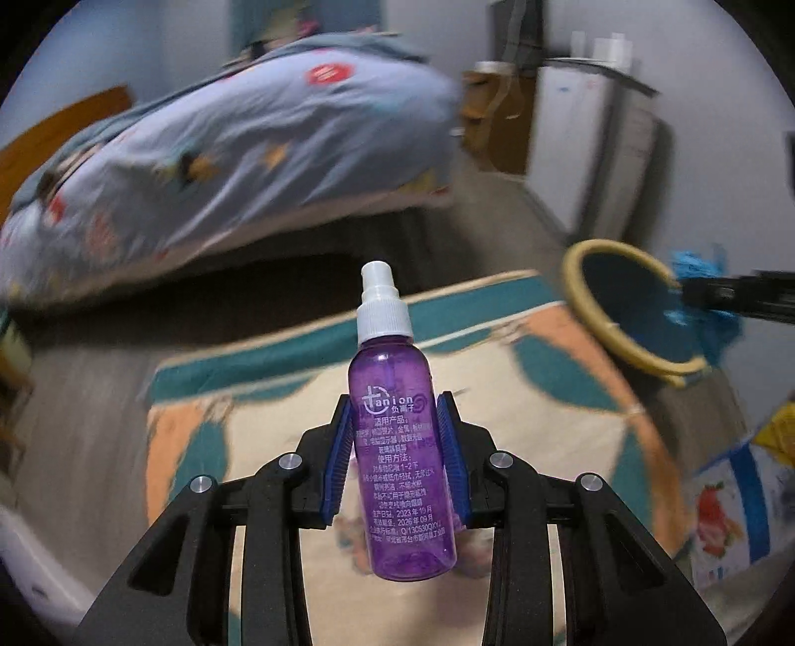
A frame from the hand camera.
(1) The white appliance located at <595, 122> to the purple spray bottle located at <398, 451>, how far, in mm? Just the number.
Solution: 899
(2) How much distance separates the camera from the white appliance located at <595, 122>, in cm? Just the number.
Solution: 54.2
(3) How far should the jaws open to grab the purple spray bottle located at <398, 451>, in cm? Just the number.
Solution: 2.9
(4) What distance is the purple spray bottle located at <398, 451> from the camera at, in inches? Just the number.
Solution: 3.8
